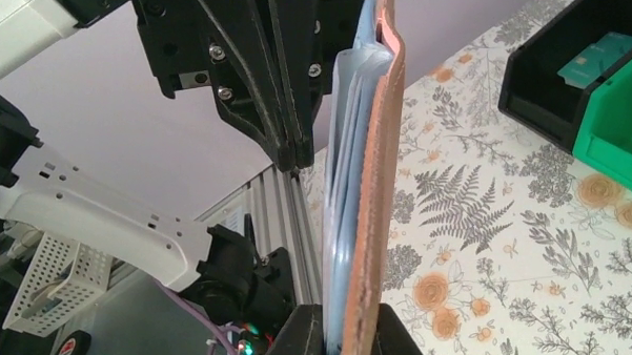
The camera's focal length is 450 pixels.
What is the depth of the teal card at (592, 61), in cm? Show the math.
True size ~ 8.4 cm
Edges: (566, 84), (626, 34)
Apparent size = sqrt((626 - 566)**2 + (84 - 34)**2) = 78 px
Distance = focal length * true size / apparent size = 450 * 8.4 / 78 = 48.5 cm
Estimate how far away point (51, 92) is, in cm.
65.5
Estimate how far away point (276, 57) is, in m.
0.166
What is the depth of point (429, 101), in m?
0.675
